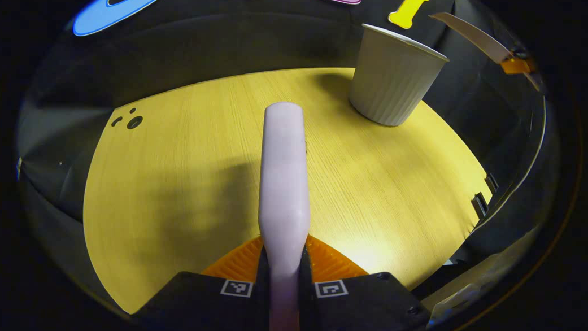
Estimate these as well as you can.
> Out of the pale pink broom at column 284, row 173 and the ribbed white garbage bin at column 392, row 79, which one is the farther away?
It's the ribbed white garbage bin.
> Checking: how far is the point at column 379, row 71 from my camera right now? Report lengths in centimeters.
28.8 cm, roughly.
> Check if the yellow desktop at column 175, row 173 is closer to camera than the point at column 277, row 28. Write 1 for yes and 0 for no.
1
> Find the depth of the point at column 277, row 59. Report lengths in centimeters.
The camera is 44.7 cm from the point at column 277, row 59.
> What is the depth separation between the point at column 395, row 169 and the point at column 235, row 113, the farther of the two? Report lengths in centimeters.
Approximately 4.8 cm.
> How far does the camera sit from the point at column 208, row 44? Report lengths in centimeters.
Close to 30.9 cm.
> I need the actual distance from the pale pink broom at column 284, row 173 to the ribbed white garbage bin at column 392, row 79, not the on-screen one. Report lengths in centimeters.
My estimate is 32.7 cm.
